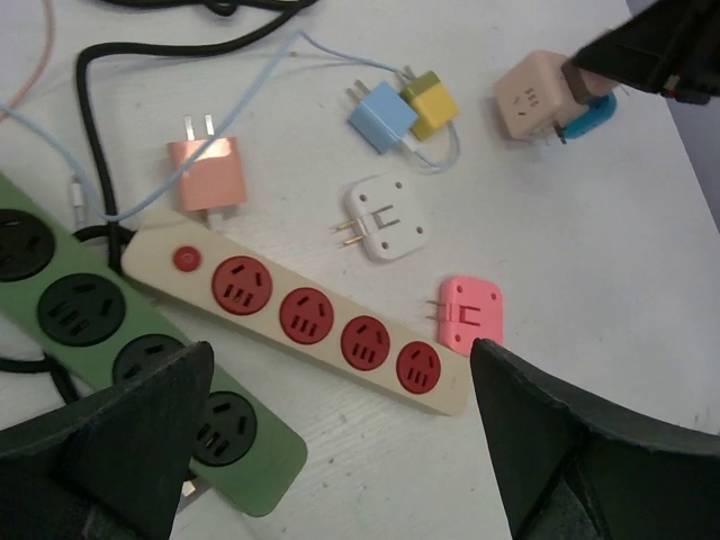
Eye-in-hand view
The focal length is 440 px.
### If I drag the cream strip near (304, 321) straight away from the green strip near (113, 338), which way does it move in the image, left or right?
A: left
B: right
B

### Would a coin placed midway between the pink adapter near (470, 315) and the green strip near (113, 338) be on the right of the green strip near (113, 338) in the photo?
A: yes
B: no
A

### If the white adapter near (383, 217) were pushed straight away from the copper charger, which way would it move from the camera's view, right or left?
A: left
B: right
B

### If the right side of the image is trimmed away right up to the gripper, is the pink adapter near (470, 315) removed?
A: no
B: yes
B

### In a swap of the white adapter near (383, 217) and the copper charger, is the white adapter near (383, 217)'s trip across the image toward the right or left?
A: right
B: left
B

